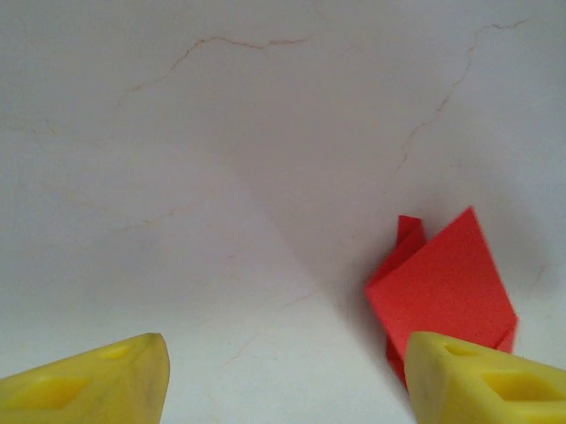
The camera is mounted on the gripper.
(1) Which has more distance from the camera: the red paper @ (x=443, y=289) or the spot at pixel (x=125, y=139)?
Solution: That would be the red paper @ (x=443, y=289).
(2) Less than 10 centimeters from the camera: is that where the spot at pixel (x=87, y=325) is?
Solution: nope
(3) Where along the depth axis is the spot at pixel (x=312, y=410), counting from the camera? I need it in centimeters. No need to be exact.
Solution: Its depth is about 23 centimeters.
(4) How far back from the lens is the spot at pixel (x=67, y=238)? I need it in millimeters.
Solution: Estimated at 189 millimeters.
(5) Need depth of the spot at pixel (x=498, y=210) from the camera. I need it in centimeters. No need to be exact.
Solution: About 30 centimeters.
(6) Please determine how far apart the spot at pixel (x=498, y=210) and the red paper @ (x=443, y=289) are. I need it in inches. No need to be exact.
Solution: Estimated: 4 inches.
